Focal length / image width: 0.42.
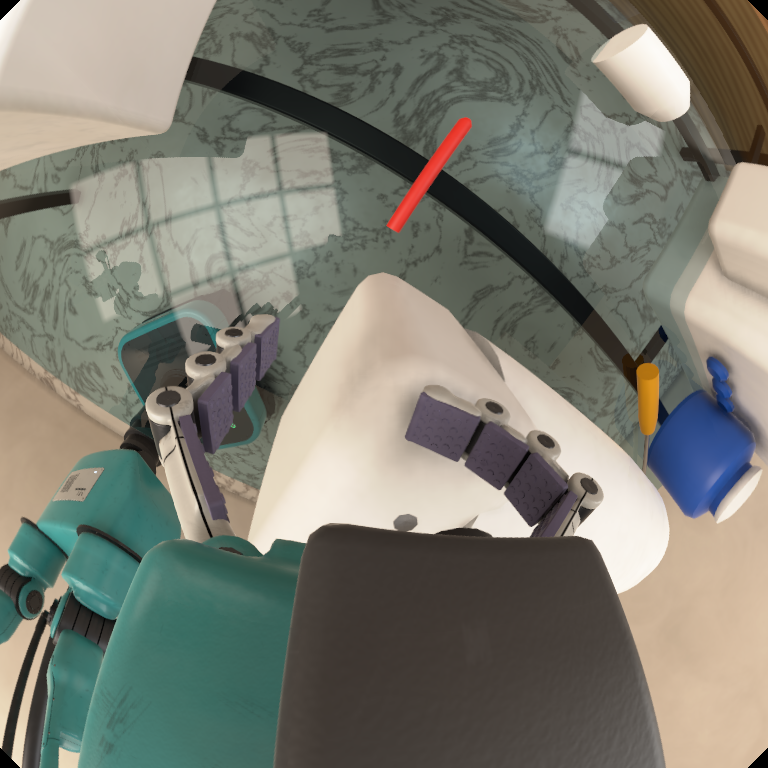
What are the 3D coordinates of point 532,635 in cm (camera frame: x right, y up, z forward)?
(1.1, -1.9, 1.7)

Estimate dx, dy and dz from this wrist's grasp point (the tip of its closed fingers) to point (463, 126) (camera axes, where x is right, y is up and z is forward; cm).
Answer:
(8.5, 26.0, 9.9)

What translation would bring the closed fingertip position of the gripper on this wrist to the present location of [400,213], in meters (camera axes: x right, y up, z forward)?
(0.019, 0.169, 0.149)

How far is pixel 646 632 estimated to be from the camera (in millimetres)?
876

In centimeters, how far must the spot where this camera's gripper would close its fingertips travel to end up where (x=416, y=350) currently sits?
2.0

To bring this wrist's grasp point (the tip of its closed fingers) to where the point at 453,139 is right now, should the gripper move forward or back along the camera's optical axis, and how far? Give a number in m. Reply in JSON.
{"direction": "forward", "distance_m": 0.108}

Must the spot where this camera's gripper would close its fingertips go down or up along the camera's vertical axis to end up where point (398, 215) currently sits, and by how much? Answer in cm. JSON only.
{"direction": "up", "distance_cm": 16.7}

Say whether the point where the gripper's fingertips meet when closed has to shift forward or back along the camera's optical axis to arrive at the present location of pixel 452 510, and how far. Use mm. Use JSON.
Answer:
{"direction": "forward", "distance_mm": 20}

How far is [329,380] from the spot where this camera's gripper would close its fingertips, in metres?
0.075

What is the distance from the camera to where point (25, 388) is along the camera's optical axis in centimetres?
100.0

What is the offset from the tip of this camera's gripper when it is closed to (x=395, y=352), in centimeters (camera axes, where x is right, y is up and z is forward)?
(0.8, 0.7, 0.4)

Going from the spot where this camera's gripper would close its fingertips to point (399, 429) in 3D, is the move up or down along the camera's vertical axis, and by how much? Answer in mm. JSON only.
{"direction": "down", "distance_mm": 28}

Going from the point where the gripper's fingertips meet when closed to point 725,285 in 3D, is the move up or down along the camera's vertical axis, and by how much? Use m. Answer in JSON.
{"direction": "up", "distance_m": 0.158}

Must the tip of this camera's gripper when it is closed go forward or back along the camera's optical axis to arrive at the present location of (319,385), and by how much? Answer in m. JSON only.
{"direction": "forward", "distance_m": 0.094}

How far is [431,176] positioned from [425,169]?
0.010 metres

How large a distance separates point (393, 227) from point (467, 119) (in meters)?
0.151

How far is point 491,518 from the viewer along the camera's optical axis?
0.583 ft

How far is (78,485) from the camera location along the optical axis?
0.443 m

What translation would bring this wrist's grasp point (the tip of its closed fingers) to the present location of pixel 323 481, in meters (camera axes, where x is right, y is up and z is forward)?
(-0.030, -0.060, 0.012)
